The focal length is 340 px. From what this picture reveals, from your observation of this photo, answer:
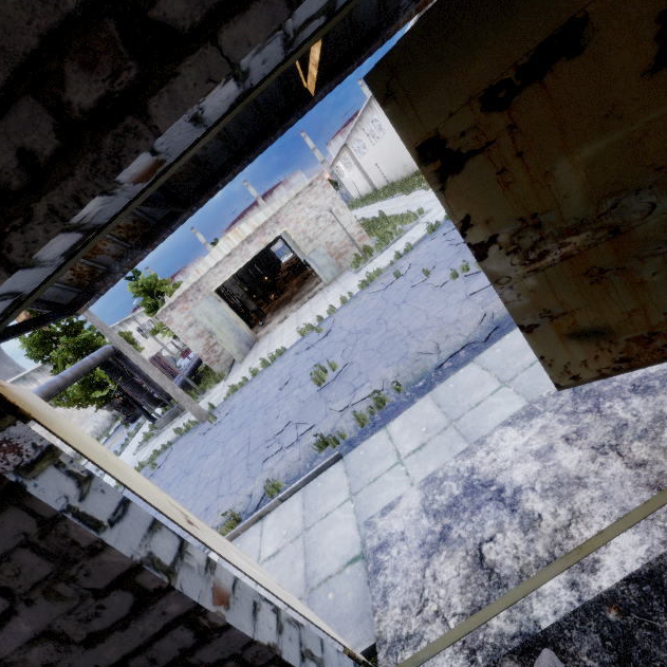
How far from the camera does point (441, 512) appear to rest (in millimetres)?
4052

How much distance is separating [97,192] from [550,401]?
5.01 metres

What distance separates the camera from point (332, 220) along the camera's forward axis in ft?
63.8

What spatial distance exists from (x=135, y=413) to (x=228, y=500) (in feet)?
86.0

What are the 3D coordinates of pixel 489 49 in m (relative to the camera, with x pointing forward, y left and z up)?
(2.48, -1.15, 2.09)

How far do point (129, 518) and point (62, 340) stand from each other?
2000 cm

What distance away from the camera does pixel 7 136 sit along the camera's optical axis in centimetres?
128

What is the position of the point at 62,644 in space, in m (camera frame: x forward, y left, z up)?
(2.03, 1.62, -1.86)

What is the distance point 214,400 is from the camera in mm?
16773

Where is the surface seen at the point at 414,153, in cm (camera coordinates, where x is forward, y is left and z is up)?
(300, -72, 160)

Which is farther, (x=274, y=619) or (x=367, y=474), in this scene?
(x=367, y=474)

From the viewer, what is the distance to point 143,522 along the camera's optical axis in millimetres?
2109

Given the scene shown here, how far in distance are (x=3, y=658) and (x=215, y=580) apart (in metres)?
1.23

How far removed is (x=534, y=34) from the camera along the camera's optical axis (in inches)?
93.4

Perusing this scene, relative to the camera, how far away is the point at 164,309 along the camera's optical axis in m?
19.8

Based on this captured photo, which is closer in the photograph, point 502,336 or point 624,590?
point 624,590

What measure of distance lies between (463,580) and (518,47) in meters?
4.45

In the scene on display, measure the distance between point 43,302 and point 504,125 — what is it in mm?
4115

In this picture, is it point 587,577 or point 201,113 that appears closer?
point 201,113

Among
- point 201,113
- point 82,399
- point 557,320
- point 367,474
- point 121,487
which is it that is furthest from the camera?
point 82,399

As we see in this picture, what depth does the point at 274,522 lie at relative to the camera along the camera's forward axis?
625 cm

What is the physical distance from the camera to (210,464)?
10504 mm

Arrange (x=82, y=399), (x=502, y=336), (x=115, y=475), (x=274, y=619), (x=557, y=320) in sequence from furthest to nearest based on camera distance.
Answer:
(x=82, y=399) > (x=502, y=336) > (x=557, y=320) > (x=274, y=619) > (x=115, y=475)
